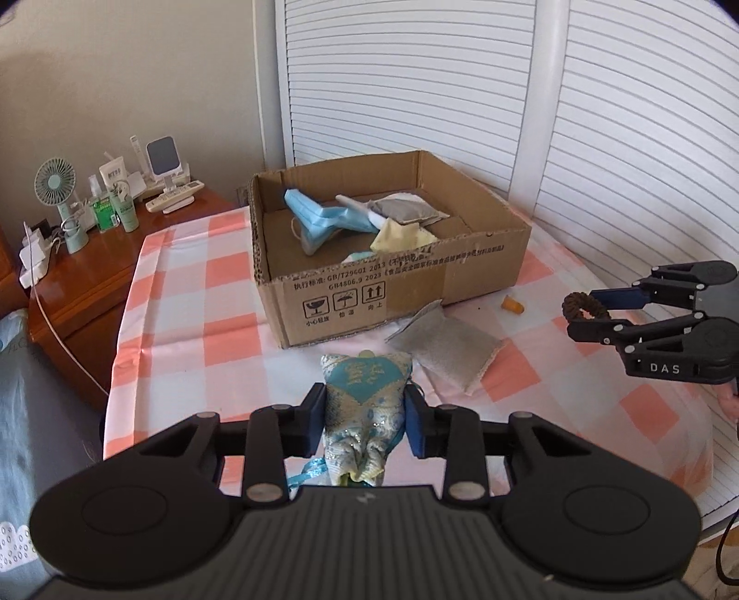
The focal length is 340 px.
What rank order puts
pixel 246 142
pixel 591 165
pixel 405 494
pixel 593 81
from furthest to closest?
pixel 246 142 > pixel 591 165 > pixel 593 81 > pixel 405 494

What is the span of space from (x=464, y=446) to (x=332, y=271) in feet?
0.63

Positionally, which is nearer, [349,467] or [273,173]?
[349,467]

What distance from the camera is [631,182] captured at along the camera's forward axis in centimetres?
35.0

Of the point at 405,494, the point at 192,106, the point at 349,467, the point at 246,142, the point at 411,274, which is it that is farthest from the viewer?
the point at 246,142

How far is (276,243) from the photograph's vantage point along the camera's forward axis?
0.39m

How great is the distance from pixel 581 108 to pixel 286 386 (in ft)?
1.68

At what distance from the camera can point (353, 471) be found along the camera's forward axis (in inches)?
4.81

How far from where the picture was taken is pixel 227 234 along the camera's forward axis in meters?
0.44

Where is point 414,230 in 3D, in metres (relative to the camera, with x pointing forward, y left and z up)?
(0.377, -0.056, 0.090)

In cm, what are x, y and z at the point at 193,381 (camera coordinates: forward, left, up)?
(27.3, 15.1, -6.3)

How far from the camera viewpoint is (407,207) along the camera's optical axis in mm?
382

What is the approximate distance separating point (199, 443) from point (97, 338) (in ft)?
2.01

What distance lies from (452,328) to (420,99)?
0.53 meters

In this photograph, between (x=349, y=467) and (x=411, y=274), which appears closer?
(x=349, y=467)

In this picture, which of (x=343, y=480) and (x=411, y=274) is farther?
(x=411, y=274)

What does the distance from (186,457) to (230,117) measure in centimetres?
104.4

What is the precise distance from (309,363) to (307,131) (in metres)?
0.83

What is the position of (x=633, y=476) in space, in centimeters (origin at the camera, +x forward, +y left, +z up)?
(5.2, -6.0, -3.7)

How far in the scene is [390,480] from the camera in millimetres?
216

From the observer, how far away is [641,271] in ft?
1.30

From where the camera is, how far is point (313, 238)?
0.35 meters

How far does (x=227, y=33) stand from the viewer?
66.9 cm
